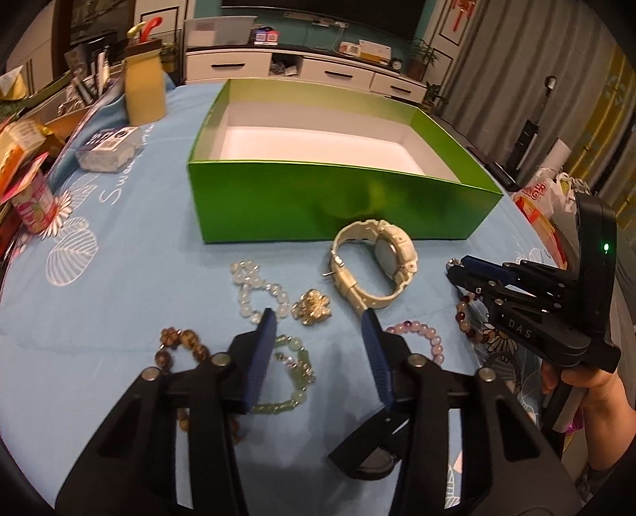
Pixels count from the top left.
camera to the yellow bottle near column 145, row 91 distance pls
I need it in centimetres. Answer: Approximately 23.5cm.
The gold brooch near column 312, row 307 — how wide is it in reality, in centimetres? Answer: Approximately 2.2cm.
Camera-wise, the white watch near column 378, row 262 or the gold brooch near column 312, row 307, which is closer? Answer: The gold brooch.
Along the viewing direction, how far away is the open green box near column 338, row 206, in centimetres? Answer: Approximately 17.0cm.
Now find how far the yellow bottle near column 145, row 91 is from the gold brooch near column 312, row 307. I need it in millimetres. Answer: Approximately 383mm.
